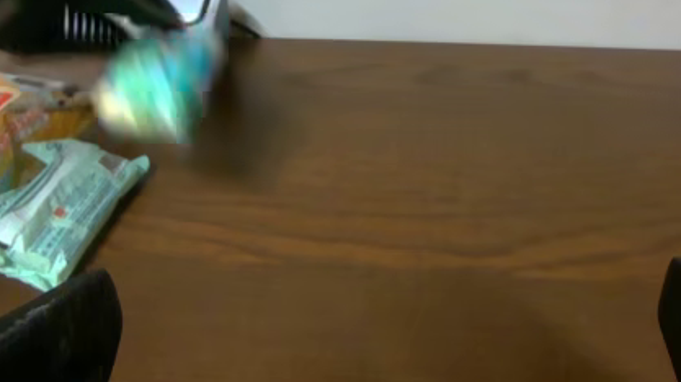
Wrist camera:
- How far must the arm move sideways so the gripper is aligned with the green packet in centimetres?
= left by 19.9
